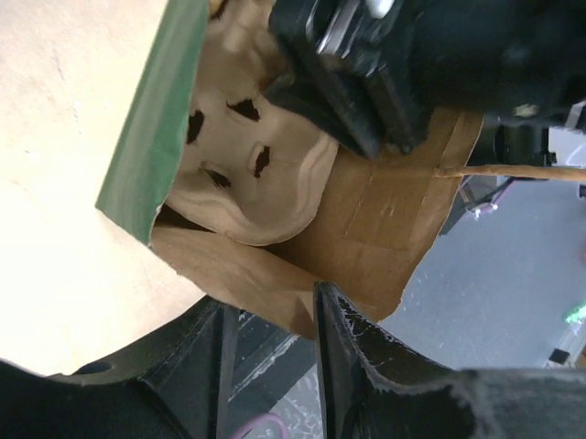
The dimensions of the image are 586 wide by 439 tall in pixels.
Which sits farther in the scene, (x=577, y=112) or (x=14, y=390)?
(x=577, y=112)

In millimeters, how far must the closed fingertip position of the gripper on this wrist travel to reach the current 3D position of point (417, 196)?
87

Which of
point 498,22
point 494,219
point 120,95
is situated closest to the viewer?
point 498,22

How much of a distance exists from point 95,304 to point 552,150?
47.2 centimetres

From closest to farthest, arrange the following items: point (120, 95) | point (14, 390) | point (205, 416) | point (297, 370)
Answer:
point (14, 390)
point (205, 416)
point (120, 95)
point (297, 370)

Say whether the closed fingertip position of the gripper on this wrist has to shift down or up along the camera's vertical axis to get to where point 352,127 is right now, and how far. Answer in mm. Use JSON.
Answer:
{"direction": "up", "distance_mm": 67}

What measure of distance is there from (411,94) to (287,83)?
7.3cm

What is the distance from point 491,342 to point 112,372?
69.1 cm

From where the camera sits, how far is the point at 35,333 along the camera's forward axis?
32.1 centimetres

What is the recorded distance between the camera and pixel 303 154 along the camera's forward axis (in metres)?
0.225

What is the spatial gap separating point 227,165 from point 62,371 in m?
0.240

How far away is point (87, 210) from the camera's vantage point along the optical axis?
1.096 ft

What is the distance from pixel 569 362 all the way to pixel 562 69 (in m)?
0.825

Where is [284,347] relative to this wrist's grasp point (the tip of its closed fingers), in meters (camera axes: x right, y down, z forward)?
(-0.004, 0.116, 0.288)

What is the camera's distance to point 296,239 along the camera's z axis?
0.231 m

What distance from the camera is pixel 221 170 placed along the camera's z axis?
0.247m

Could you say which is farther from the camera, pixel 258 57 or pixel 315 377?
pixel 315 377

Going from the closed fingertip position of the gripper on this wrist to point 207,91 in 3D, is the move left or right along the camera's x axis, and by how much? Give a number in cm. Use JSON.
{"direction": "left", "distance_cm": 4.5}

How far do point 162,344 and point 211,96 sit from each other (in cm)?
18.3

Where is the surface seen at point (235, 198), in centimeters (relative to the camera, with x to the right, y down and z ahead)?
(-3.5, -1.3, 24.3)

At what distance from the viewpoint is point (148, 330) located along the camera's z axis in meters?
0.367

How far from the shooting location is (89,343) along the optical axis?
342 millimetres

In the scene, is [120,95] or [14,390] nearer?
[14,390]

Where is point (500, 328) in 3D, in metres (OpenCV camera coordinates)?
(0.345, 0.182, 0.643)

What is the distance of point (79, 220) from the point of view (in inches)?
13.04

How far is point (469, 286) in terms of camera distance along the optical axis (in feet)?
1.944

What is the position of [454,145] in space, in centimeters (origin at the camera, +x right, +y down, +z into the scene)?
(7.5, -3.4, 18.2)
